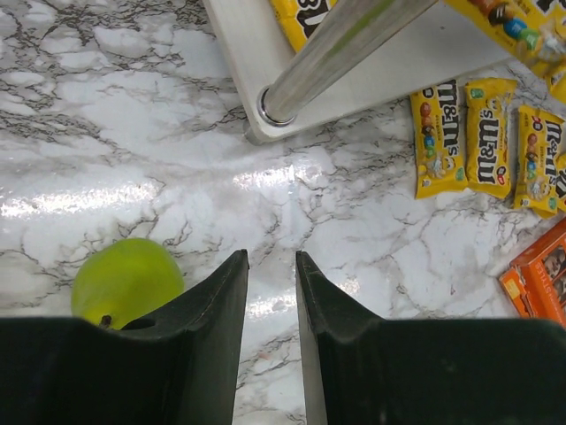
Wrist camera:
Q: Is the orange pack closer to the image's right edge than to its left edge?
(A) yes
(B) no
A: A
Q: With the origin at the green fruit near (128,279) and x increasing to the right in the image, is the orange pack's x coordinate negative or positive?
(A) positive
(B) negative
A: A
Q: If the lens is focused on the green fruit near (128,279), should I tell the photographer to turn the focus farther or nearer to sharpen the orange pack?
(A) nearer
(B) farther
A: B
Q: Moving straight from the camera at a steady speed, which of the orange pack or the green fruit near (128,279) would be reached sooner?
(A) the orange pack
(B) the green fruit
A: B
